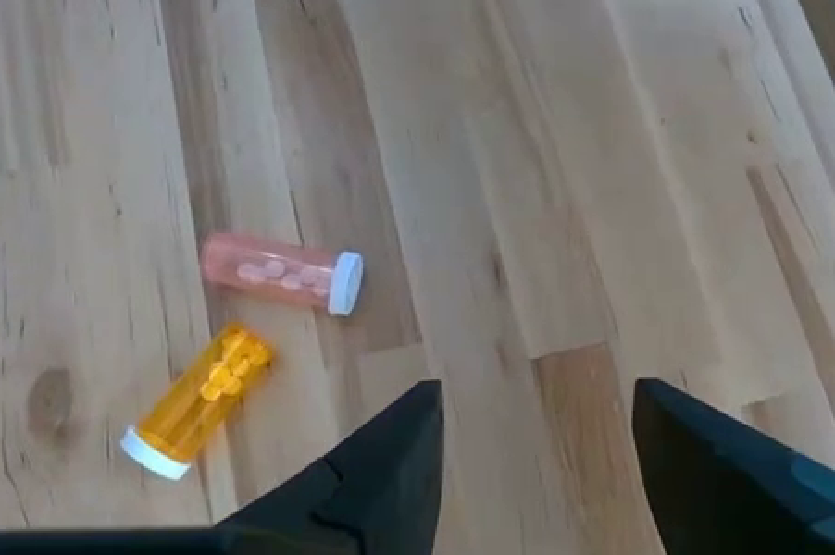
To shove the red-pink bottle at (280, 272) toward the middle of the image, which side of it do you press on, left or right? left
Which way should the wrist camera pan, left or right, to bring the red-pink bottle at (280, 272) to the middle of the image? left
